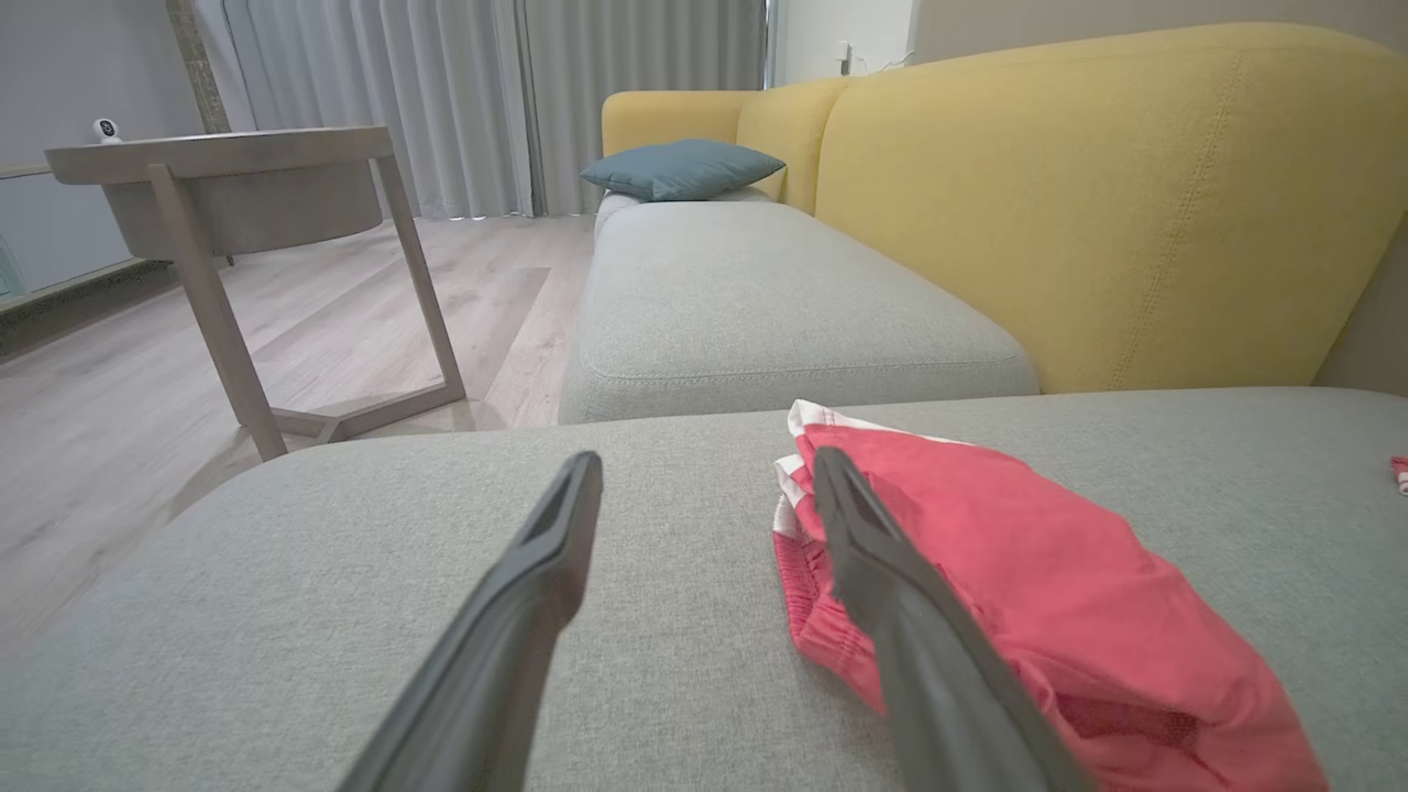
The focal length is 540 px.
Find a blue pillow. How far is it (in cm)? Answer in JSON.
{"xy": [681, 168], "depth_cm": 155.5}
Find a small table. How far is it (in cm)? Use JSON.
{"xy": [220, 175], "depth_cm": 68.7}
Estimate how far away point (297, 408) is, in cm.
118.9
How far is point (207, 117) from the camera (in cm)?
240.3
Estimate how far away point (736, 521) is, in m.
0.292
